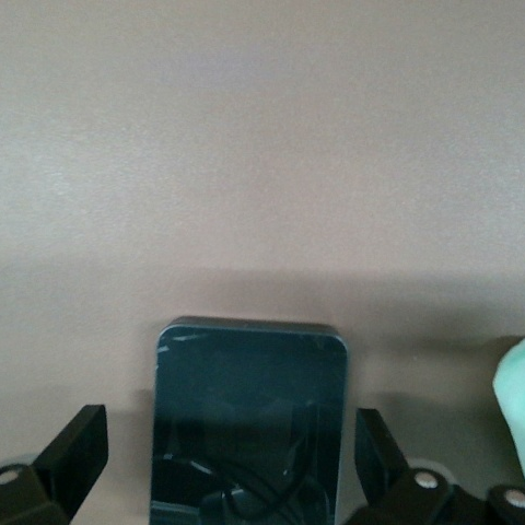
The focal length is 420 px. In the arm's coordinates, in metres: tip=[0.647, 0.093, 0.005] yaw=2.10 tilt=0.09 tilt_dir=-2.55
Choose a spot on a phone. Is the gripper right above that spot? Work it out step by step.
Phone: pixel (249, 421)
Where the gripper would land: (235, 418)
Error right in the picture ≈ 0.006 m
Error up in the picture ≈ 0.000 m
Picture right, in the arm's axes = (cos(yaw), sin(yaw)) = (cos(2.10), sin(2.10)) = (-0.505, 0.863)
Picture up, in the arm's axes = (-sin(yaw), cos(yaw)) = (-0.863, -0.505)
Move = error right · picture right + error up · picture up = 0.006 · (-0.505, 0.863) + 0.000 · (-0.863, -0.505) = (-0.003, 0.005) m
Goal = tip + move = (0.647, 0.093) + (-0.003, 0.005) = (0.644, 0.098) m
Length of the move = √((-0.003)² + 0.005²) = 0.006 m
Lined up (within 0.02 m)? 0.006 < 0.02, so yes
